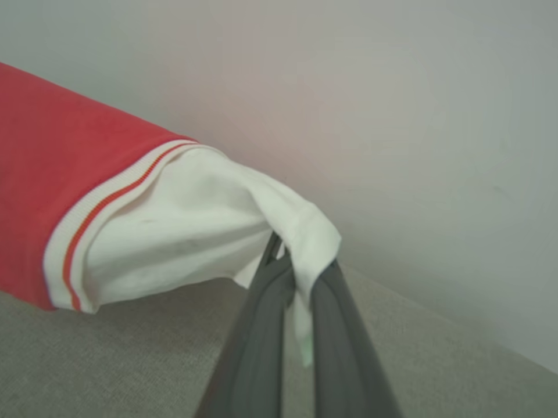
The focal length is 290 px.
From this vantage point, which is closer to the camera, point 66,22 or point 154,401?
point 154,401

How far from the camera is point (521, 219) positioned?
0.341 metres

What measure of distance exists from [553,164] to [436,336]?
0.775 feet

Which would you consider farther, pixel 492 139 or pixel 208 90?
pixel 208 90

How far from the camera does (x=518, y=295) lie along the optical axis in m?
0.406

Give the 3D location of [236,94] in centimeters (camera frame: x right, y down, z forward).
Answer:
(-6.3, -17.1, 42.3)

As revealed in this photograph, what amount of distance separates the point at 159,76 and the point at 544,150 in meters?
0.543

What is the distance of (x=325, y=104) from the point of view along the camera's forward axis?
372mm

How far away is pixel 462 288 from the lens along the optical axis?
42.7 centimetres

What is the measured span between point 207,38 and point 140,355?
0.389 meters

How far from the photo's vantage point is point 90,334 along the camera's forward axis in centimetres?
20.1

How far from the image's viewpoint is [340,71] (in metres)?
0.339

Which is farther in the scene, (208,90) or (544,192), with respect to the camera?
(208,90)

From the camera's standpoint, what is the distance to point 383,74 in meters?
0.319

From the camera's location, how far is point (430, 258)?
0.436 meters

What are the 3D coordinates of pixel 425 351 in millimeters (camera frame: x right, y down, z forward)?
(128, 125, 240)

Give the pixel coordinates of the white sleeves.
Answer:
[180, 232]
